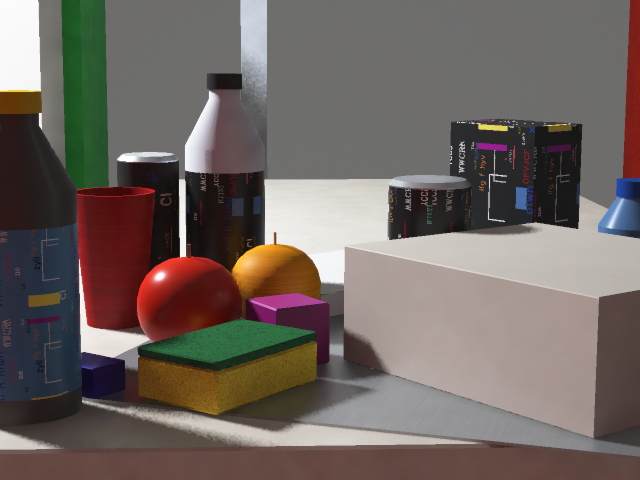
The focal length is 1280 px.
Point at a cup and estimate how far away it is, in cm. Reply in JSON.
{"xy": [114, 252], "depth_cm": 102.3}
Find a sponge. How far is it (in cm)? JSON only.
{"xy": [226, 365], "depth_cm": 79.7}
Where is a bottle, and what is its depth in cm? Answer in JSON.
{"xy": [224, 177], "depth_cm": 106.5}
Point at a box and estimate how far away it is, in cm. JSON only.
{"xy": [505, 320], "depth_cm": 80.1}
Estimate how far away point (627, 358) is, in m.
0.763
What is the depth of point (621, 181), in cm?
102.2
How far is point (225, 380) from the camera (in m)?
0.797
